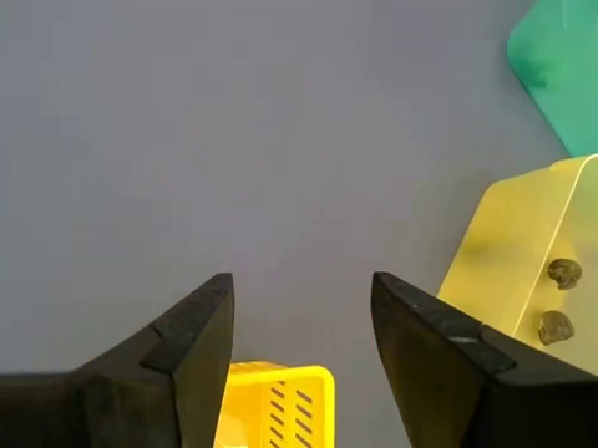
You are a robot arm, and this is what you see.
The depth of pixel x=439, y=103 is 275 mm.
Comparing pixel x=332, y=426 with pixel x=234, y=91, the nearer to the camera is pixel x=332, y=426.
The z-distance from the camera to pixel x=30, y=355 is 180 mm.
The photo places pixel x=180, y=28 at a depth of 209 mm.
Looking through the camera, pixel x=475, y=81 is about 287 mm away.
